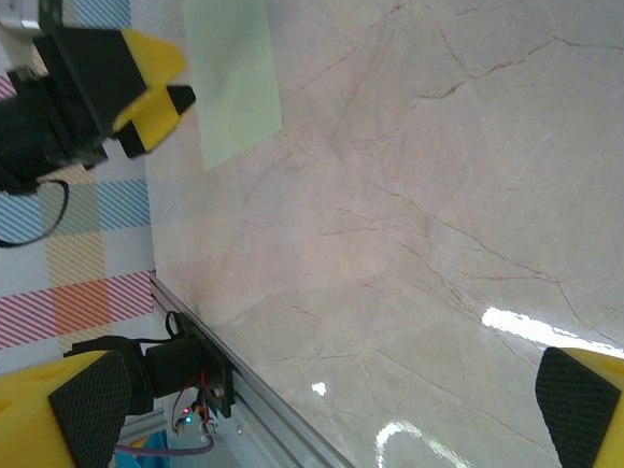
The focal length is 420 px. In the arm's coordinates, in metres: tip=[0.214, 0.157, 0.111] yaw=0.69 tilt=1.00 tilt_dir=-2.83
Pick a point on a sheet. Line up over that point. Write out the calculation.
Sheet: at (237, 55)
Where the gripper would land: (569, 282)
Offset right in the picture ≈ -0.286 m
Offset up in the picture ≈ 0.131 m
Picture right, in the arm's axes = (cos(yaw), sin(yaw)) = (cos(0.69), sin(0.69)) = (0.771, 0.637)
Picture up, in the arm's axes = (-sin(yaw), cos(yaw)) = (-0.637, 0.771)
Move = offset right × picture right + offset up × picture up = -0.286 × (0.771, 0.637) + 0.131 × (-0.637, 0.771) = (-0.304, -0.081) m
Goal = tip + move = (0.214, 0.157) + (-0.304, -0.081) = (-0.090, 0.076) m
Distance to move = √((-0.304)² + (-0.081)²) = 0.315 m
Lined up before moving (within 0.02 m)? 0.315 ≥ 0.02, so no
